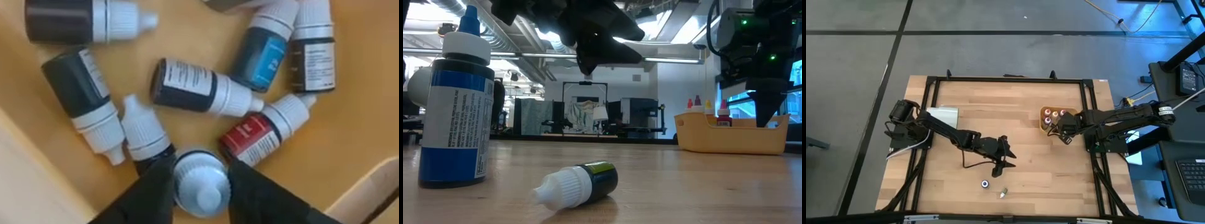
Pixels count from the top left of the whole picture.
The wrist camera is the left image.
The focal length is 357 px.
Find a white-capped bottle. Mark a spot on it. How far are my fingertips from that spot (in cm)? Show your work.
Where the fingertips would meet: at (204, 178), depth ≈ 10.9 cm
White-capped bottle: at (200, 183), depth ≈ 9.7 cm
Forward = object depth - fingertip depth = 9.7 - 10.9 = -1.2 cm
Right of the fingertips ≈ -0.2 cm
Down from the fingertips ≈ 0.0 cm
Distance = √(forward² + right² + down²) = √((-1.2)² + (-0.2)² + 0.0²) = 1.2 cm
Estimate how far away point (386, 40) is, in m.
0.139
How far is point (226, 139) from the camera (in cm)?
15.3
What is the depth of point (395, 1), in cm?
13.0
